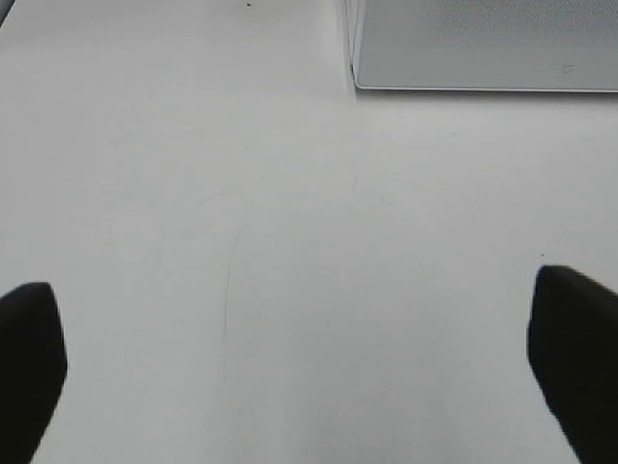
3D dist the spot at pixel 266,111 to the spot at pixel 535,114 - 22.6 centimetres
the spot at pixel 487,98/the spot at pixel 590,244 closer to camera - The spot at pixel 590,244
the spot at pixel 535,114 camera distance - 50.9 centimetres
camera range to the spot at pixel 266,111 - 51.0 centimetres
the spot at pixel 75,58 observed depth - 55.2 centimetres
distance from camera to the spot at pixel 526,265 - 41.7 centimetres
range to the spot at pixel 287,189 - 45.7 centimetres
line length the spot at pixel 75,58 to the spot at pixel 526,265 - 43.0 centimetres
